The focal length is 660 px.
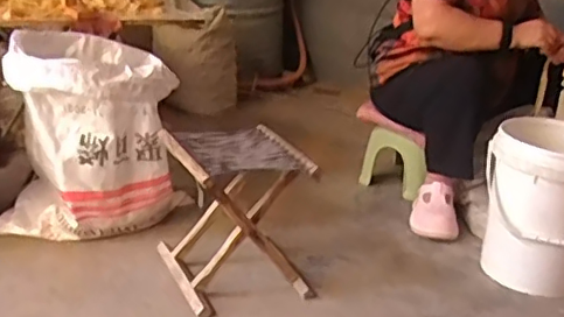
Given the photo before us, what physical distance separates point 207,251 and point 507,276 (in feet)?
2.30

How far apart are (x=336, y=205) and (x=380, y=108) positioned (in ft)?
1.02

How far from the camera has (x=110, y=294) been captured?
4.527ft

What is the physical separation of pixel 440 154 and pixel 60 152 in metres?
1.04

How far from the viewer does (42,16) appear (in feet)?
5.41

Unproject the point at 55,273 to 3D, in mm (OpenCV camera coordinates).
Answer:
(-475, 245, 1433)

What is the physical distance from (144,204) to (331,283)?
1.635 feet

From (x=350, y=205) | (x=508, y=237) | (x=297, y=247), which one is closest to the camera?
(x=508, y=237)

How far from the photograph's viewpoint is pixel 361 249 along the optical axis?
5.495 ft

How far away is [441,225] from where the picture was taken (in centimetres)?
167.4

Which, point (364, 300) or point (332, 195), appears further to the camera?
point (332, 195)

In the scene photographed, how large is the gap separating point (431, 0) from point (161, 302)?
0.94 metres

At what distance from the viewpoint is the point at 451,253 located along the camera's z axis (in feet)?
5.41

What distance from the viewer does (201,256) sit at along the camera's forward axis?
4.977 ft

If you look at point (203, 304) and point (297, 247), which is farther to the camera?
point (297, 247)

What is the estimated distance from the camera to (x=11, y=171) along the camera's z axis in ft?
6.69

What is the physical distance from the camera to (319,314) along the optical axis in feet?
4.52

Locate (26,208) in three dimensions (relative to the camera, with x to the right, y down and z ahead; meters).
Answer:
(-0.602, 0.120, 1.624)

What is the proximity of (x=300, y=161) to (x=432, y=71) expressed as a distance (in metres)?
0.65

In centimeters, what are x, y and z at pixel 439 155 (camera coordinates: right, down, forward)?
(46.4, -0.8, 192.8)

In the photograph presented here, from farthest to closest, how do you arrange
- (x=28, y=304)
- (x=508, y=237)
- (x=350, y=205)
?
(x=350, y=205) → (x=508, y=237) → (x=28, y=304)

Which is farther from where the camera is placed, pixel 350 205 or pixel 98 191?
pixel 350 205

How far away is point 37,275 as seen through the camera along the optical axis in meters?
1.42
